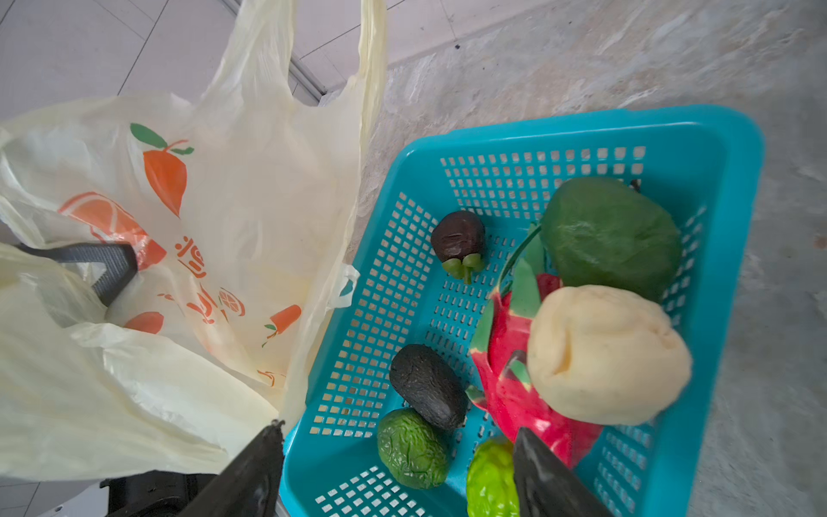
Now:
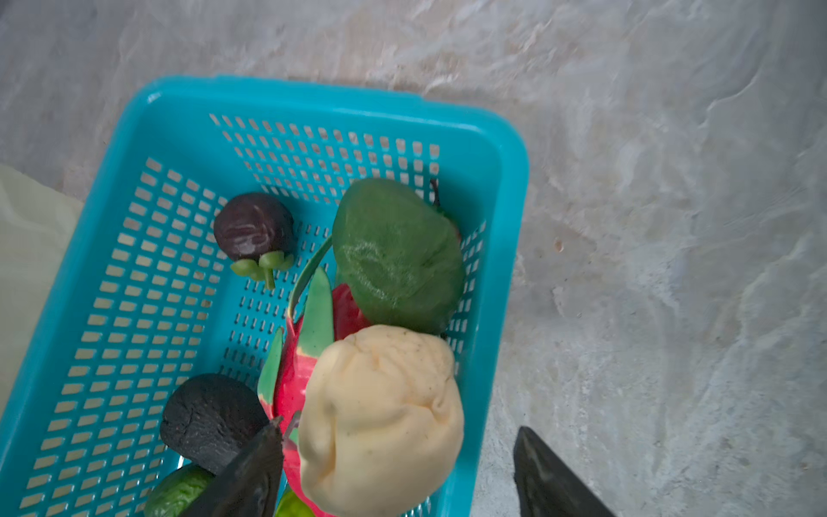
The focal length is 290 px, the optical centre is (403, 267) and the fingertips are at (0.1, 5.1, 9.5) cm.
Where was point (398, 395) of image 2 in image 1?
[627, 316]
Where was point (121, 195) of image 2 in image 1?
[386, 216]
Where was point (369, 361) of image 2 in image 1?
[595, 294]
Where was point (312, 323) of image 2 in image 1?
[519, 294]
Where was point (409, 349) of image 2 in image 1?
[628, 296]
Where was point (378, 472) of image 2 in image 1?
[614, 362]
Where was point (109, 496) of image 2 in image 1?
[355, 416]
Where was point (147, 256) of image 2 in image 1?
[392, 256]
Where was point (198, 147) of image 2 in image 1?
[427, 182]
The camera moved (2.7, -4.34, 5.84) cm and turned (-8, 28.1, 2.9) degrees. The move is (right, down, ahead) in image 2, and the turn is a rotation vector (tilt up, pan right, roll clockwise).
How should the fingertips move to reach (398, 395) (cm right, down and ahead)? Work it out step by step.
Same point in image 1: (627, 316)
Lens distortion: small
Corrected for the turn = (627, 316) rotated by (8, -28.1, -2.9) degrees = (452, 263)
Disparity in y = 263 - 395 = -132 px
Pixels from centre = 263 - 267 = -4 px
Depth = (focal length * move down - pixels from centre * move ahead) / disparity = (290 * (-4.34) - (-4) * 5.84) / (-132) = (-1258.6 - (-23.36)) / (-132) = -1235.24 / (-132) = 9.4 cm
Right of the camera: about -0.2 cm
Down from the camera: about 3.8 cm
Offset = (right, down, depth) - fingertips = (-0.2, 3.8, 9.4) - (0.1, 5.1, 9.5) = (-0.3, -1.3, -0.1) cm
Would the fingertips close on that exact spot? maybe
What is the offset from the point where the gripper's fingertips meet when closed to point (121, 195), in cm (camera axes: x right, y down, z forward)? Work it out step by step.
Same point in image 1: (386, 216)
Lens distortion: small
Corrected for the turn = (386, 216) rotated by (8, -28.1, -2.9) degrees = (217, 164)
Disparity in x = 217 - 121 = 96 px
Pixels from centre = 217 - 403 = -186 px
Depth = (focal length * move right - pixels from centre * move ahead) / disparity = (290 * 2.7 - (-186) * 5.84) / 96 = (783 - (-1086.24)) / 96 = 1869.24 / 96 = 19.5 cm
Right of the camera: about -19.0 cm
Down from the camera: about -4.6 cm
Offset = (right, down, depth) - fingertips = (-19.0, -4.6, 19.5) - (0.1, 5.1, 9.5) = (-19.1, -9.7, 10.0) cm
Would the fingertips close on that exact spot? no
